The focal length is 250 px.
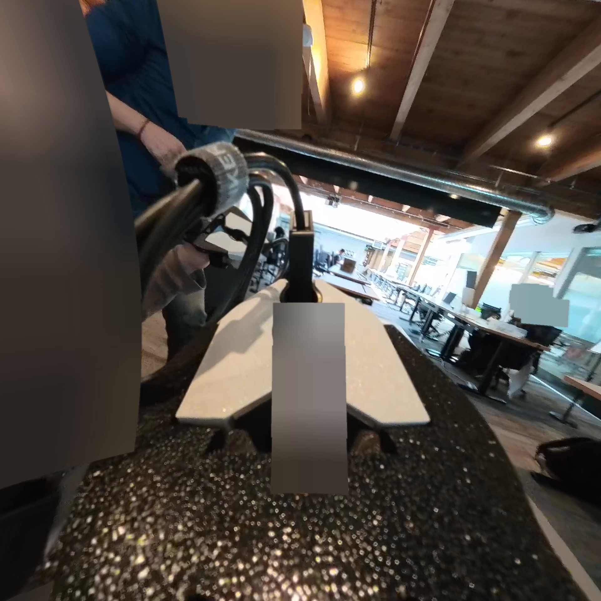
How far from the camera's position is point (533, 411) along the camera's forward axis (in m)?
2.950

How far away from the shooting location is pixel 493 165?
12.891 ft

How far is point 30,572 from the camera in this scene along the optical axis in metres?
0.238

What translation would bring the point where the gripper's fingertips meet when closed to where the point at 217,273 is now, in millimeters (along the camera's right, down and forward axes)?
(-414, -125, 1107)

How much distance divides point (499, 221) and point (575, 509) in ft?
16.358

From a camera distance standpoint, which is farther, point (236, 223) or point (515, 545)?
point (236, 223)

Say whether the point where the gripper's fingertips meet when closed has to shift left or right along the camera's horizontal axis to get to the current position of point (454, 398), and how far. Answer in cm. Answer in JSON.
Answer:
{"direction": "right", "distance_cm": 4.2}

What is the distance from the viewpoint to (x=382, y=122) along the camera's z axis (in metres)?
4.291

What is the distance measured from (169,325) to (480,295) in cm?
552.4

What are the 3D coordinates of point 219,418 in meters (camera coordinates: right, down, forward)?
(-0.020, 0.030, 0.064)

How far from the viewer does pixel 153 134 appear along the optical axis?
722mm

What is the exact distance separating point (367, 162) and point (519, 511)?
17.025ft

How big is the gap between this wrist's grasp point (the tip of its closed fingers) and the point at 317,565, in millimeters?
116

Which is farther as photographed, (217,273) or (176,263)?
(217,273)

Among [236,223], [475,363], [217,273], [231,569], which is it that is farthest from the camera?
[475,363]

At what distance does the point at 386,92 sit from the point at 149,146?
411.7cm

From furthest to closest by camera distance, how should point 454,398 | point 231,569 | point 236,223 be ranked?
point 236,223
point 454,398
point 231,569

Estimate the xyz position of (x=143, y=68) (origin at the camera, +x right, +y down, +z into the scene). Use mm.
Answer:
(-467, -689, 750)

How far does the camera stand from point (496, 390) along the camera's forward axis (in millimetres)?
3221

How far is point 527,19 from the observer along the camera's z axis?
2214 millimetres

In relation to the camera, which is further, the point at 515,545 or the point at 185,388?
the point at 185,388

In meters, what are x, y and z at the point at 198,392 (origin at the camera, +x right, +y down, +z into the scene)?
(-0.028, 0.025, 0.070)

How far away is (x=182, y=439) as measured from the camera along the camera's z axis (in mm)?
59

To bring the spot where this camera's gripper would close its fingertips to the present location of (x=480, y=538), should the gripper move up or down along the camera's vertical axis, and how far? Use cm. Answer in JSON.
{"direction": "down", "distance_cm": 4.9}

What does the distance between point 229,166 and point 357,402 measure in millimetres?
76

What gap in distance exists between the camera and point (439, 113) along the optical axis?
3.729 metres

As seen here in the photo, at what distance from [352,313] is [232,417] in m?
0.059
